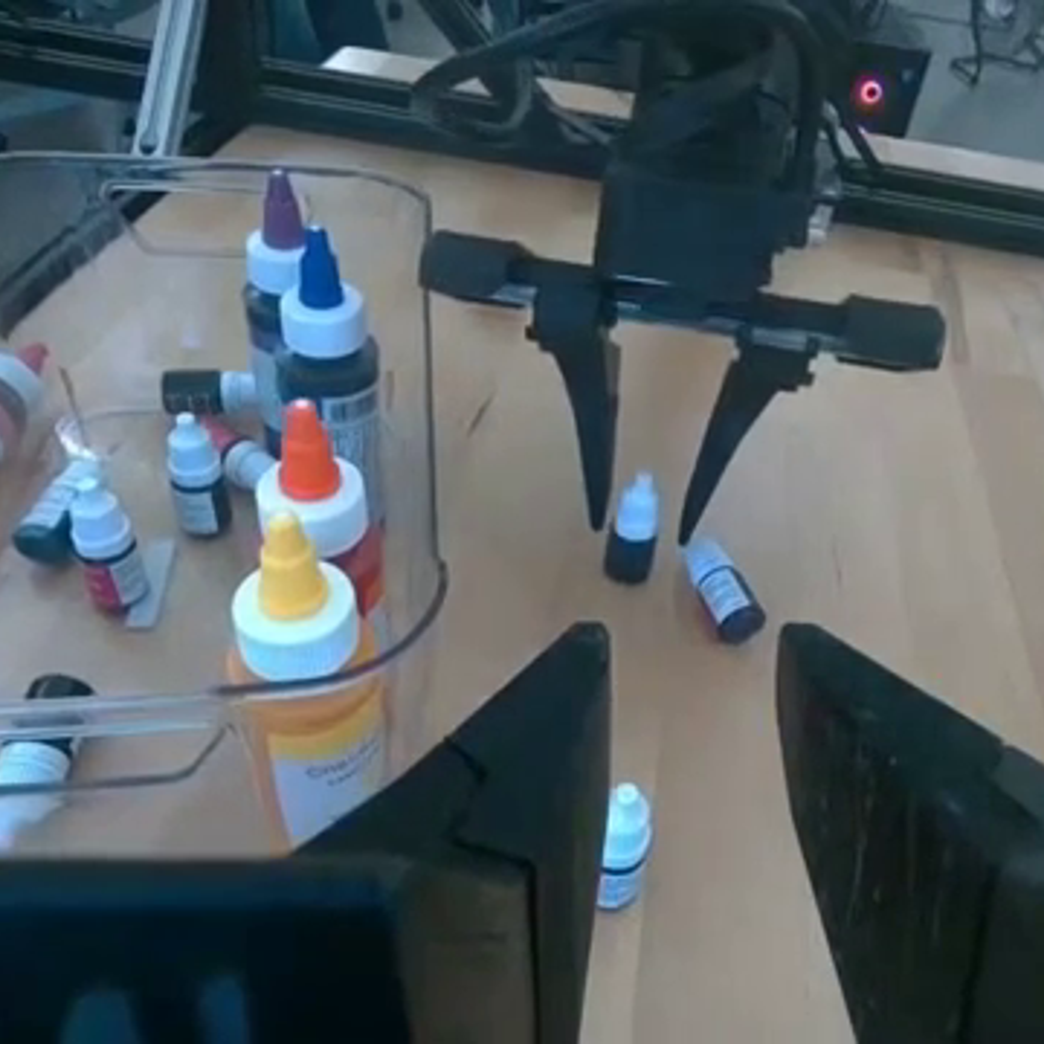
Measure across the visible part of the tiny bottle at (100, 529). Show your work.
True size ≈ 4.7 cm
Opposite edges: (83, 478), (126, 608)
Apparent size = sqrt((126 - 83)^2 + (608 - 478)^2) = 137 px
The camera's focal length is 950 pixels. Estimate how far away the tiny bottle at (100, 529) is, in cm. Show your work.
Depth = focal length * true size / apparent size = 950 * 4.7 / 137 = 32.6 cm
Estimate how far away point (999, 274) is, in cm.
61.3
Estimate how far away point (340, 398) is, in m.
0.311
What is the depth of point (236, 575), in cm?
34.1
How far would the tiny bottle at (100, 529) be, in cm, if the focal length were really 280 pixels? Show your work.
Depth = focal length * true size / apparent size = 280 * 4.7 / 137 = 9.6 cm
